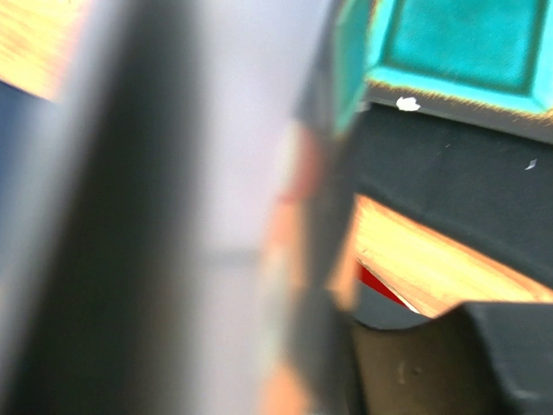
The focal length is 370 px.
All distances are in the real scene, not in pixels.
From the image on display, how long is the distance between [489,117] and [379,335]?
12.08 inches

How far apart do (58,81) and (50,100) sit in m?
0.021

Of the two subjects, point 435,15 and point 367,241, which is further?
point 435,15

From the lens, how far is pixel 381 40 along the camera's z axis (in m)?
0.329

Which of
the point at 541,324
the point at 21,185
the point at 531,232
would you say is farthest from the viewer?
the point at 21,185

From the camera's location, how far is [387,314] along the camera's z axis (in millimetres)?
75

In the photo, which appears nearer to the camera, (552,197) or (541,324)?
(541,324)

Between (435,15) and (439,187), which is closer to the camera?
(439,187)

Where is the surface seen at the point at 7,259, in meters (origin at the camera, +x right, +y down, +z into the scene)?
(-0.235, 0.045, 0.306)

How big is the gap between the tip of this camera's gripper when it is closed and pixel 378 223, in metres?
0.187

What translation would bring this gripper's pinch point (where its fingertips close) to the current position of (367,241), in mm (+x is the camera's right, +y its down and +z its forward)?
(85, 11, 158)

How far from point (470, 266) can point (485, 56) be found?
176 mm

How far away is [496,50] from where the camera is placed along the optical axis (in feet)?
1.067

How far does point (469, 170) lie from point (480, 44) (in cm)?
11.3

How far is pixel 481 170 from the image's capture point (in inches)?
12.13

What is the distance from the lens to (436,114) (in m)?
0.304

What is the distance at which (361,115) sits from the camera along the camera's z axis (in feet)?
1.053

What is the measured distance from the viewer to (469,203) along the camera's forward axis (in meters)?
0.301

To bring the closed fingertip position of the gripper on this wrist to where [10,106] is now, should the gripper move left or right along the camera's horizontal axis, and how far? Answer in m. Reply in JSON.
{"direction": "left", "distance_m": 0.247}

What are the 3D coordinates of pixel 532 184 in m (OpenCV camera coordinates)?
(0.201, -0.018, 0.306)

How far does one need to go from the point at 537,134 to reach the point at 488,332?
327 millimetres

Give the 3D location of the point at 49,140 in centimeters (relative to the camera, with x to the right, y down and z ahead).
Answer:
(-21.3, -6.3, 33.1)

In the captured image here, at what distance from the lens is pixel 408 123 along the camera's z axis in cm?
31.7

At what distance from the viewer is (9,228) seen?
0.312 meters

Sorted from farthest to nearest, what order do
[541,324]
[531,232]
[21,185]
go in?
[21,185] > [531,232] > [541,324]

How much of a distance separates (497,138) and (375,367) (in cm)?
31.8

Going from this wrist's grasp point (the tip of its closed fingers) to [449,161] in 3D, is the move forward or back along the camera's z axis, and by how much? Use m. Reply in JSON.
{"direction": "forward", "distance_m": 0.161}
